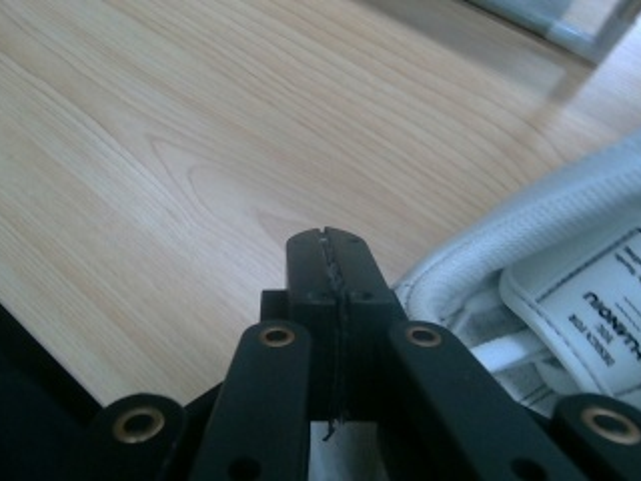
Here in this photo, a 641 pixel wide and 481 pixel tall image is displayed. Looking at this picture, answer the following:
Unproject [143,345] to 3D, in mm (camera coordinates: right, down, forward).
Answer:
(-72, 43, 171)

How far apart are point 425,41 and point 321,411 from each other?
0.244 meters

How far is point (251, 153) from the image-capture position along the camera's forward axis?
21.7cm

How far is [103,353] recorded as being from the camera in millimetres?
168

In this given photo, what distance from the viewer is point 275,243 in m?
0.196

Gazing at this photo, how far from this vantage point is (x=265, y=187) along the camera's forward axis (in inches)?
8.23

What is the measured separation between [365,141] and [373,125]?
12mm

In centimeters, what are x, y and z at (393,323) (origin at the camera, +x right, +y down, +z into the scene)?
(1.3, 1.5, 7.8)

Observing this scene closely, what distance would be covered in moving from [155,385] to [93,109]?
14.8 centimetres

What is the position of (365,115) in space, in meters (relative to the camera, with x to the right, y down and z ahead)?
(0.023, -0.067, 0.234)

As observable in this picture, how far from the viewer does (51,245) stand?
0.608 ft

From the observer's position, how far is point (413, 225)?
207 millimetres

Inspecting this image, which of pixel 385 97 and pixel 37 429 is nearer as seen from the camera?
pixel 37 429

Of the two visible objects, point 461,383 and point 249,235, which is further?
point 249,235

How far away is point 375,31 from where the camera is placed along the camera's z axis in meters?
0.263

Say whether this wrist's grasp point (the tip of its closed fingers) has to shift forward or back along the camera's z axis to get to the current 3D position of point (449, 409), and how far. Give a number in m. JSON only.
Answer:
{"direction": "back", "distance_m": 0.056}

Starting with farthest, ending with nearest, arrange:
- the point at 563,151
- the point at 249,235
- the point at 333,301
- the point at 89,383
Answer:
the point at 563,151
the point at 249,235
the point at 89,383
the point at 333,301

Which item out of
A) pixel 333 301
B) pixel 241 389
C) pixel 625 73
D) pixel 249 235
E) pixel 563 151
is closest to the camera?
pixel 241 389

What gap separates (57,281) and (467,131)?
212 millimetres

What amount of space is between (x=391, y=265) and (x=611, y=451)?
144 mm

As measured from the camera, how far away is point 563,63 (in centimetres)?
26.4

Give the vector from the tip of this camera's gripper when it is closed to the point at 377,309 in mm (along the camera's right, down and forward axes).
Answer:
(11, 6, -32)

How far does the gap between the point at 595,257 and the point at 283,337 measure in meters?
0.112

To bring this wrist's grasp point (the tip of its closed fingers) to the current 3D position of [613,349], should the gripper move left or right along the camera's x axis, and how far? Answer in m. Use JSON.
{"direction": "right", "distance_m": 0.086}

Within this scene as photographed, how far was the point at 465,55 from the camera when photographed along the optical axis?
0.260 m

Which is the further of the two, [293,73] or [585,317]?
[293,73]

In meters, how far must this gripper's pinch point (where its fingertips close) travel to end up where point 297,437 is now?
0.063
